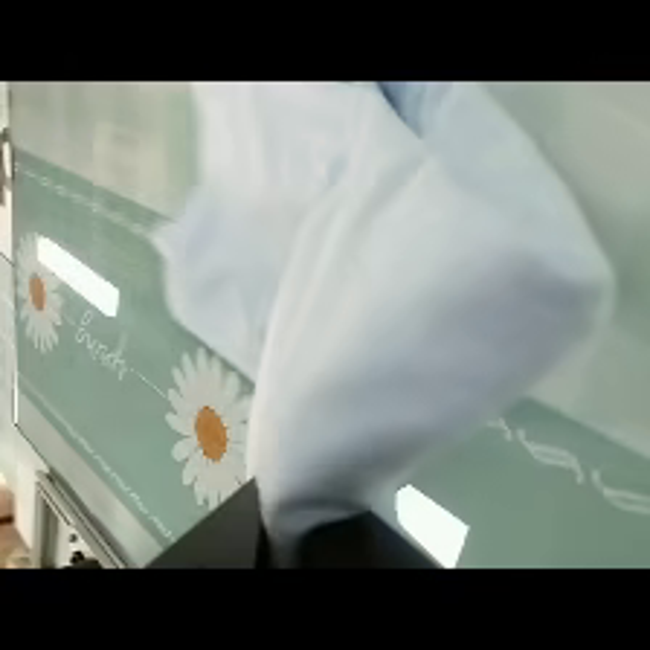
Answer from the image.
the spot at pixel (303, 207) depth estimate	0.375 meters.
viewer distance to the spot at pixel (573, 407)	0.274 meters.
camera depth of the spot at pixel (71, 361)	0.685 meters.
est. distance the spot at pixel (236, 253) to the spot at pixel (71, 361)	0.319 meters.
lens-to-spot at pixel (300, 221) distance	0.379 meters.
